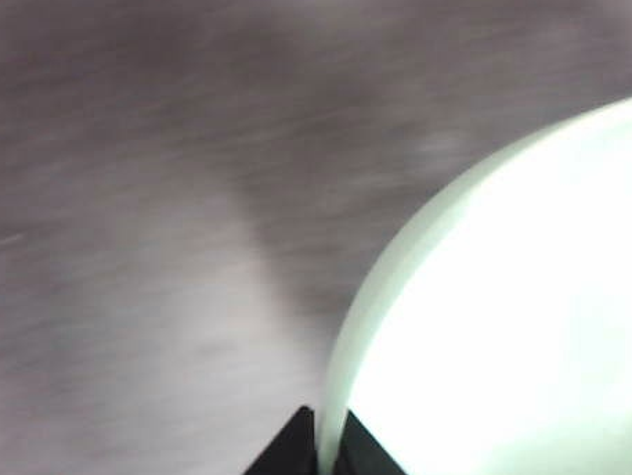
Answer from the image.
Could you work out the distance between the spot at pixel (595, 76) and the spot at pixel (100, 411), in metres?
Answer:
0.18 metres
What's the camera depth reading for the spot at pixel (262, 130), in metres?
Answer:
0.18 metres
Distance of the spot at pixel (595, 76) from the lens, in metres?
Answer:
0.20 metres
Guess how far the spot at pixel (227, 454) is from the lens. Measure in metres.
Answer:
0.19 metres
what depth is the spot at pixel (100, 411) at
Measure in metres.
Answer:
0.18 metres
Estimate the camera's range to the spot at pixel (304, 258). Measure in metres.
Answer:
0.18 metres
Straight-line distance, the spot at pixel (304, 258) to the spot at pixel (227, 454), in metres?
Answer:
0.06 metres
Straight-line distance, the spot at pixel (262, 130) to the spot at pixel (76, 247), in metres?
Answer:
0.06 metres
